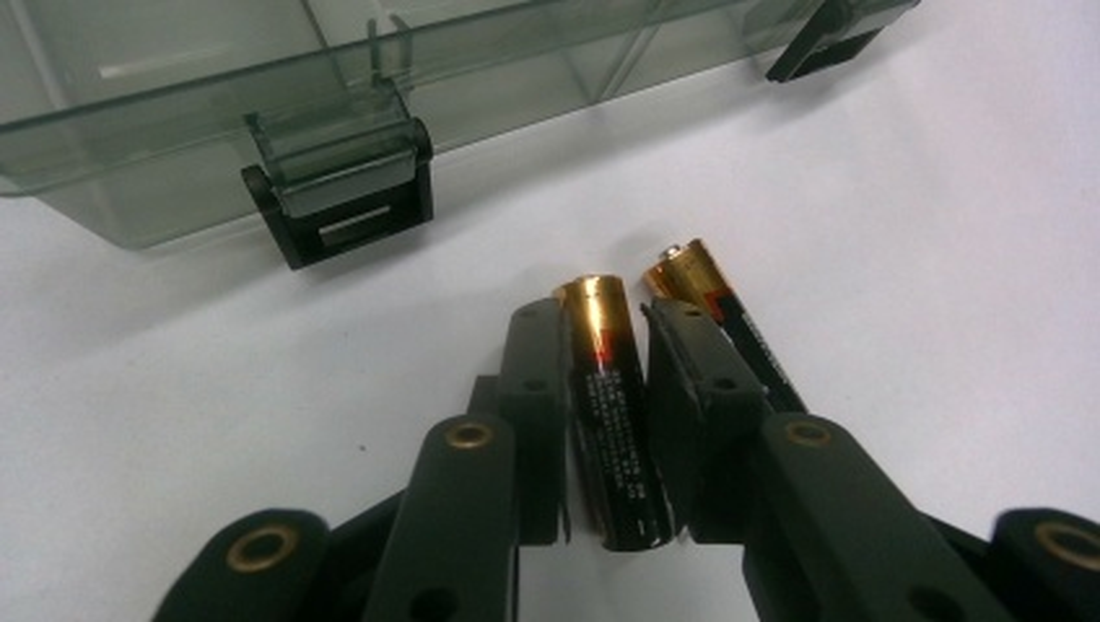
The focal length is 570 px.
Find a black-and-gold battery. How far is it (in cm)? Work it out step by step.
Position in the image: (623, 491)
Endpoints: (583, 277), (636, 550)
Apparent size = √((636 − 583)² + (550 − 277)²) = 278 px
Physical size ≈ 4.4 cm
Distance from the camera = focal length × physical size / apparent size = 570 × 4.4 / 278 = 9.0 cm
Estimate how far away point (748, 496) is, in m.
0.07
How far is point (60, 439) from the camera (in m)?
0.09
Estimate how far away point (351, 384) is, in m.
0.10
